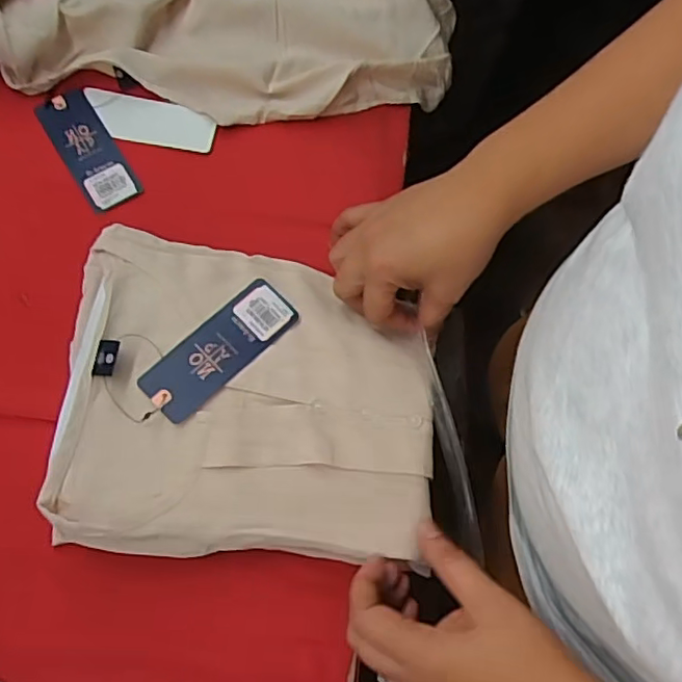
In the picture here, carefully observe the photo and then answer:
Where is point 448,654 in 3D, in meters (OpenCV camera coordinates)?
(0.061, 0.179, 0.354)

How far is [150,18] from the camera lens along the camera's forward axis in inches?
21.72

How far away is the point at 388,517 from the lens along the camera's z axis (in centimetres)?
43.0

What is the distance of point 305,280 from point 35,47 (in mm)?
309

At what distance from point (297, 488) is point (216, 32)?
1.395 ft

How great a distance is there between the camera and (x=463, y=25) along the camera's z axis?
1200 mm

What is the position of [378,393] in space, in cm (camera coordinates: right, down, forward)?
(2.8, 3.9, 45.8)

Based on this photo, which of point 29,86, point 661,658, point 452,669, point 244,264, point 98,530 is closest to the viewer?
point 661,658

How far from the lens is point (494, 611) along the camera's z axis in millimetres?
364

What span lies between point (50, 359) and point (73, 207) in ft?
0.44

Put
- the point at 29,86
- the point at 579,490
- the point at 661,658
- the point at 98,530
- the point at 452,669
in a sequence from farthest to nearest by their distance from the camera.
the point at 29,86 > the point at 98,530 > the point at 452,669 > the point at 579,490 > the point at 661,658

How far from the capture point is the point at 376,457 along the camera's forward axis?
0.44 m

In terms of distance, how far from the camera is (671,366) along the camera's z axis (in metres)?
0.21

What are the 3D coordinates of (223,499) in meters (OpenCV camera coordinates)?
(-0.080, 0.108, 0.421)

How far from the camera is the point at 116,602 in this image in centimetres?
44.2

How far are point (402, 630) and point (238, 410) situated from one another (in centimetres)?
18.0

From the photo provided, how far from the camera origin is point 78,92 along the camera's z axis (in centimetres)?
55.4

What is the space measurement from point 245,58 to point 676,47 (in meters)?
0.36

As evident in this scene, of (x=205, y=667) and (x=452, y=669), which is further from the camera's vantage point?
(x=205, y=667)

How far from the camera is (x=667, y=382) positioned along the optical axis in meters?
0.22

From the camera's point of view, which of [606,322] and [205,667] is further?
[205,667]

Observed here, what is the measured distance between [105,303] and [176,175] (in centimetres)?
14.7

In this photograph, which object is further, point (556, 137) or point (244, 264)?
point (244, 264)
